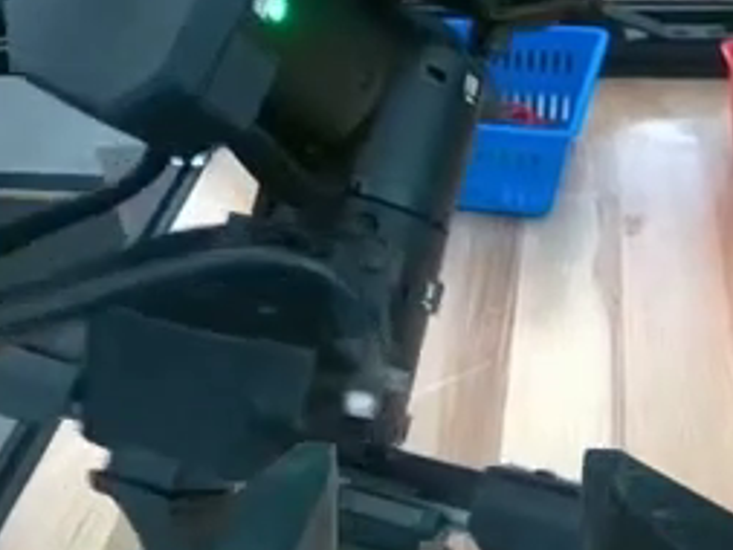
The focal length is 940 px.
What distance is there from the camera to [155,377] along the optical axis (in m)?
0.197

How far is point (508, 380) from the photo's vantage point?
1.278 ft

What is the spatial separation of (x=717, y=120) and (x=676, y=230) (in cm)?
11.1

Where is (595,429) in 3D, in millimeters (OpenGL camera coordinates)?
(90, -61, -364)

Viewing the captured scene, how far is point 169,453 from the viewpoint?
7.89 inches

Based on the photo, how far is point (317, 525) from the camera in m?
0.085

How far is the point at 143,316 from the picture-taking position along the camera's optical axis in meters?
0.196

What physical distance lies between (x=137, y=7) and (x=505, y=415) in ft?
0.788

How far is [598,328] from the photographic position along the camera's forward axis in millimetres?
410

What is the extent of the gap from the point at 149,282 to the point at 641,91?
1.476ft

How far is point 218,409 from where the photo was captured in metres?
0.194

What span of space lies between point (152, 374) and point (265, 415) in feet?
0.086

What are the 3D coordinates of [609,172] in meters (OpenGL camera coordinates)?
(0.130, 0.055, -0.505)

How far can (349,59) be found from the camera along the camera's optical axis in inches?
8.78

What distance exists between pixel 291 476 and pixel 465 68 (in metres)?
0.181

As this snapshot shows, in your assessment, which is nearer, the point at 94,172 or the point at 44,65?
the point at 44,65

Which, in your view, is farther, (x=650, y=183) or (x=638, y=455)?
(x=650, y=183)

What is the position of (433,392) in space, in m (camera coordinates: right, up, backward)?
(0.028, -0.049, -0.389)

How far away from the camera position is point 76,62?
0.190m

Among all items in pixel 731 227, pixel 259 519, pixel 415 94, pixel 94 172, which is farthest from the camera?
pixel 94 172

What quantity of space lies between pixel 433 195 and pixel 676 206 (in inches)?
10.32

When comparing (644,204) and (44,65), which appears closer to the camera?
(44,65)

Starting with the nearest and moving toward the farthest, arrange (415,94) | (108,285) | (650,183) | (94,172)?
(108,285)
(415,94)
(650,183)
(94,172)
